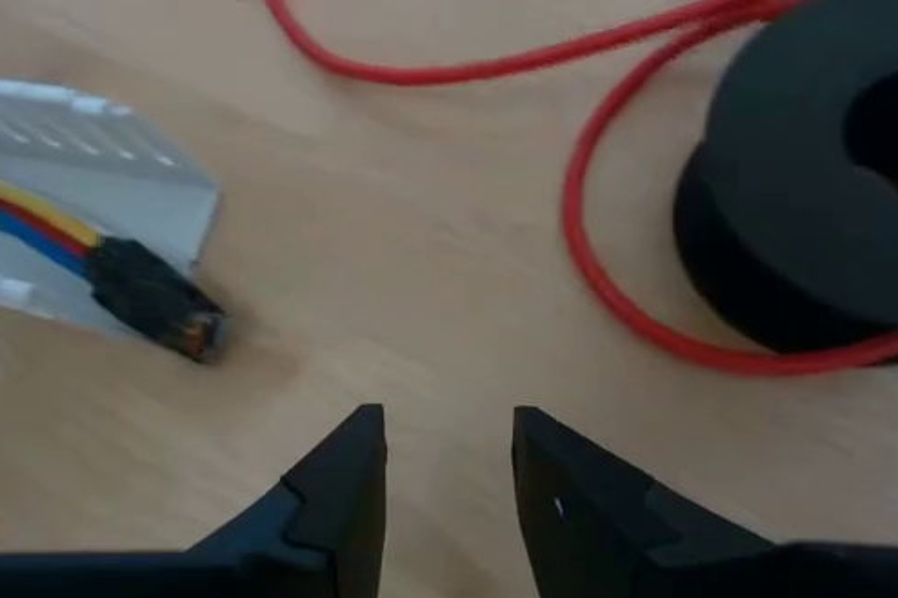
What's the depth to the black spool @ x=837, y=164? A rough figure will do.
About 96 millimetres from the camera.
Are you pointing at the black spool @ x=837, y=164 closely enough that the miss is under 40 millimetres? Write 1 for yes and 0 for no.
0
